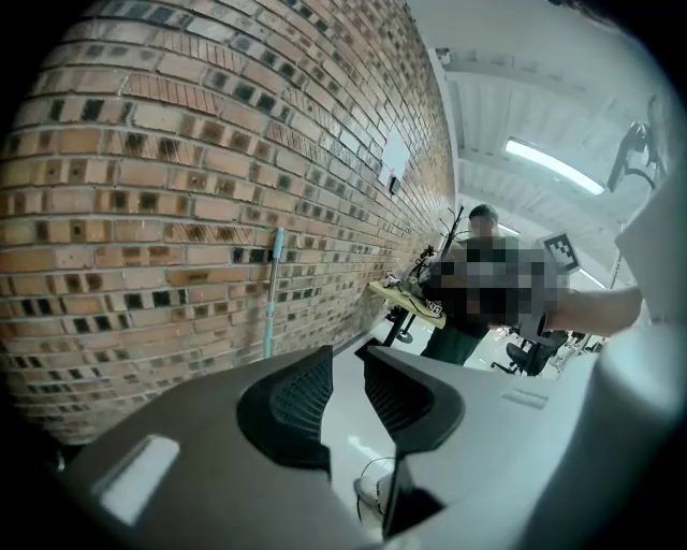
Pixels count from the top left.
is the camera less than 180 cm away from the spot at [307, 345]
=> yes
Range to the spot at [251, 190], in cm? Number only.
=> 38.0
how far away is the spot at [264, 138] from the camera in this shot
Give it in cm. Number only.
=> 33.1
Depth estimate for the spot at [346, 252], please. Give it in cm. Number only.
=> 84.8
